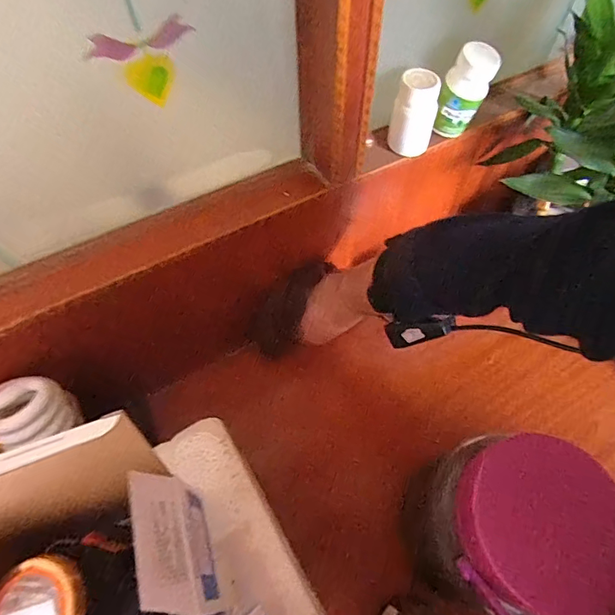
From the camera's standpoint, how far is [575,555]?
0.299 m

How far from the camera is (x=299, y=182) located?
432 mm

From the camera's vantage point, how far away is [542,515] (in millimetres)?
312

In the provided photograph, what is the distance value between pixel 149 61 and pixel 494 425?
1.856 ft

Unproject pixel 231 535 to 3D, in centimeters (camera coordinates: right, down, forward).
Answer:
(-5.3, 16.2, 32.9)

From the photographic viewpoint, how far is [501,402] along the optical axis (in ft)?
1.900

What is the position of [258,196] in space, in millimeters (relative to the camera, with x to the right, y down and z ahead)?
(-47, -109, 421)

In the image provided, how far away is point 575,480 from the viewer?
323mm

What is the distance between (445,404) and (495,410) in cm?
6.5

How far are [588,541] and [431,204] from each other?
39.5cm

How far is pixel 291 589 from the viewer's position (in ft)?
1.047

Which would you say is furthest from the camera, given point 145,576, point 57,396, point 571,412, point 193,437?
point 571,412

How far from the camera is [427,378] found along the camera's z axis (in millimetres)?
604

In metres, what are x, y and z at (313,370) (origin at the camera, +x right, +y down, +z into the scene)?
(0.011, 0.088, 0.628)

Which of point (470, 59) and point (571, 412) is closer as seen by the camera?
point (470, 59)

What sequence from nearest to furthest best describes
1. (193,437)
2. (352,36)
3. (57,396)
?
(352,36) → (193,437) → (57,396)

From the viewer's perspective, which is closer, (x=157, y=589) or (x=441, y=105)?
(x=157, y=589)

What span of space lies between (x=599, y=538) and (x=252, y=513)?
24.8 cm

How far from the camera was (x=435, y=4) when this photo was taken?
382mm

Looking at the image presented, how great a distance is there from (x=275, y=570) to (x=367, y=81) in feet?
1.232

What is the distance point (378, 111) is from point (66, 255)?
0.368 meters

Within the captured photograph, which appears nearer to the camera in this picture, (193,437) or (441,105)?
(193,437)

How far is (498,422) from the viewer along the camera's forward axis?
0.581 meters
